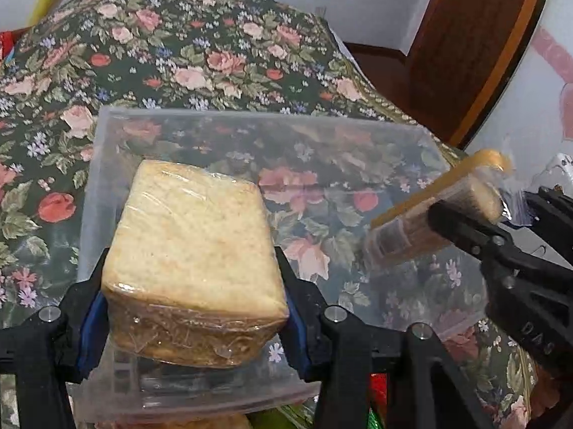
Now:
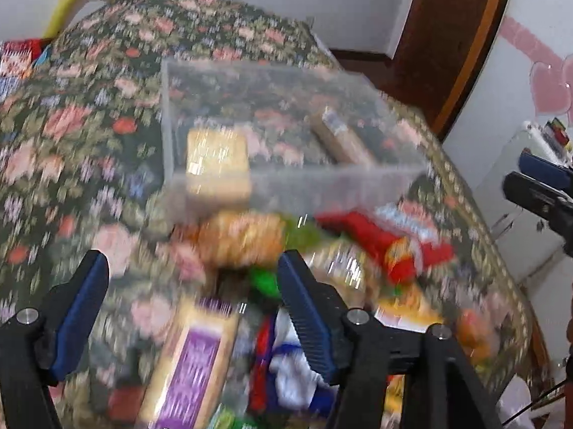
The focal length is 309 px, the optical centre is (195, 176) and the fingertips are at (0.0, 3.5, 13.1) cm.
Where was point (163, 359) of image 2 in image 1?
out of view
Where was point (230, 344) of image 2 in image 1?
out of view
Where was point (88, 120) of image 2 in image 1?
[10, 193]
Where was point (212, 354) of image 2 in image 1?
out of view
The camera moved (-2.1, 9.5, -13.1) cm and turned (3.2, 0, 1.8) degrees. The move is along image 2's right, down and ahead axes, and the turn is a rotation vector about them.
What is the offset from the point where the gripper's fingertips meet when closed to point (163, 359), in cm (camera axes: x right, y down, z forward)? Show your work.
Match in image 1: out of view, so can't triangulate
Depth ~ 17.3 cm
Right of the camera ~ -2.1 cm
Down from the camera ~ 11.8 cm
From the fingertips = (right, down, depth) - fingertips = (-2.1, 11.8, 17.3) - (0.0, 3.5, 13.1) = (-2.1, 8.3, 4.2) cm
Between the fingers? no
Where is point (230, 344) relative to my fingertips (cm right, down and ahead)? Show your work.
Match in image 1: out of view, so can't triangulate
Depth ~ 18.3 cm
Right of the camera ~ 2.3 cm
Down from the camera ~ 11.3 cm
From the fingertips = (right, down, depth) - fingertips = (2.3, 11.3, 18.3) - (0.0, 3.5, 13.1) = (2.3, 7.8, 5.2) cm
Between the fingers? no
